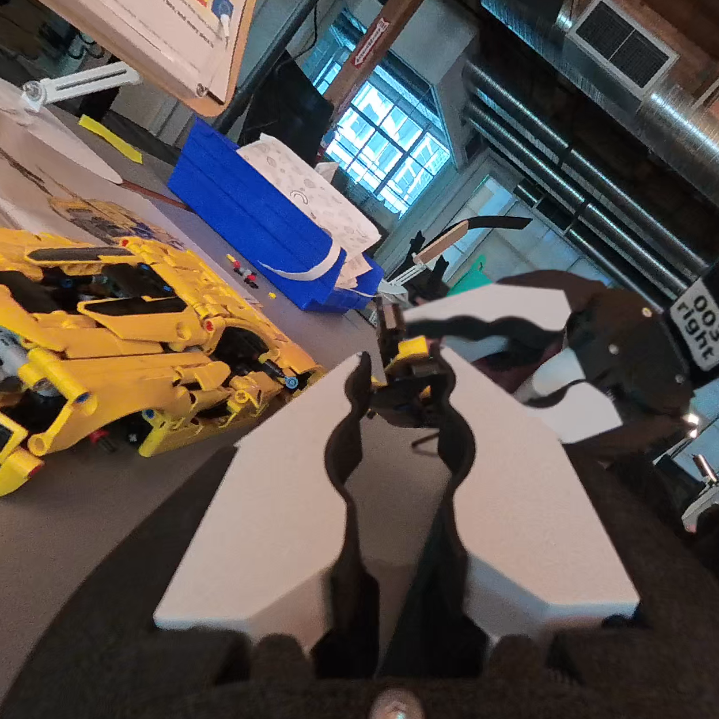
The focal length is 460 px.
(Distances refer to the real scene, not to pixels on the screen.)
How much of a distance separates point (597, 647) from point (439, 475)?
44.8cm

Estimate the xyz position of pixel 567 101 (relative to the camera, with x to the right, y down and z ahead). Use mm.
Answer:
(2266, -2704, 4940)

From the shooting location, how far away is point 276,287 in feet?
2.167

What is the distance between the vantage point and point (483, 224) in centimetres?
172.4

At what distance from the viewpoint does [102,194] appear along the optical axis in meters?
0.487

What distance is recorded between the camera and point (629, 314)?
9.15 inches

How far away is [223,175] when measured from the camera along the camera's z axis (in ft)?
2.201

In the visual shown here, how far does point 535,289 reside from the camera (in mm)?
225

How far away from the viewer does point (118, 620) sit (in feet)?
0.210

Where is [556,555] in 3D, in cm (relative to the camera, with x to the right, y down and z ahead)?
(3.1, 3.1, 6.7)

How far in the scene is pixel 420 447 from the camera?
0.524 meters

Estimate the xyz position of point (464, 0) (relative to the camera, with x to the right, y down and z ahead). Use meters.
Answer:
(1.123, -3.564, 4.885)

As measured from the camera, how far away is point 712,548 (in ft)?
0.890
